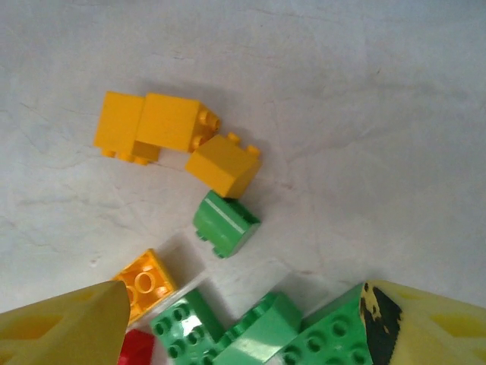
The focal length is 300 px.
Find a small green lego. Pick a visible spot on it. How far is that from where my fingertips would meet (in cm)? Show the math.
Where the fingertips would meet: pixel (244, 296), depth ≈ 9.3 cm
Small green lego: pixel (225, 223), depth ≈ 17.0 cm
Ahead = object depth - fingertip depth = 17.0 - 9.3 = 7.7 cm
Right of the fingertips ≈ -0.9 cm
Down from the fingertips ≈ -1.3 cm
Distance = sqrt(ahead^2 + right^2 + down^2) = sqrt(7.7^2 + (-0.9)^2 + (-1.3)^2) = 7.9 cm
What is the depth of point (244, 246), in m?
0.20
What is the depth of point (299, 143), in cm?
19.1
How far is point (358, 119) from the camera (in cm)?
18.2
